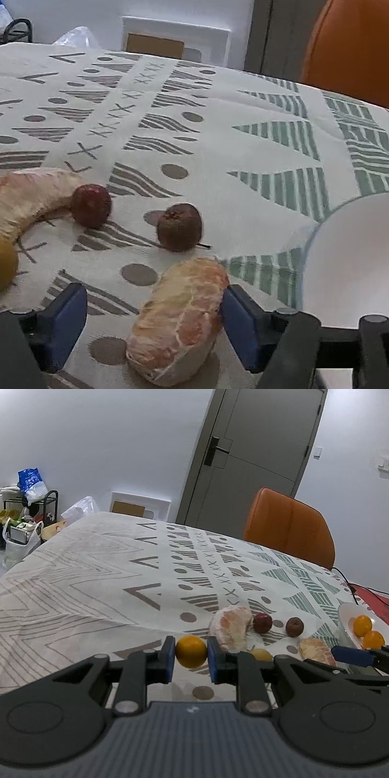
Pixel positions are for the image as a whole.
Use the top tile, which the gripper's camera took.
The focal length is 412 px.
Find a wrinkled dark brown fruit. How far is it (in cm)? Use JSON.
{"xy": [179, 227], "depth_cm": 21.1}
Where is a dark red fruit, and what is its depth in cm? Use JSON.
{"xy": [91, 204], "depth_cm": 22.2}
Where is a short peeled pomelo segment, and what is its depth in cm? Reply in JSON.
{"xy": [178, 321], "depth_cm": 13.2}
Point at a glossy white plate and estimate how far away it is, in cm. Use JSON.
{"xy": [361, 266], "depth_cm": 18.9}
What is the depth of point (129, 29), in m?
1.66
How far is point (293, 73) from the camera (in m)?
1.58
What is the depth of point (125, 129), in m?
0.32
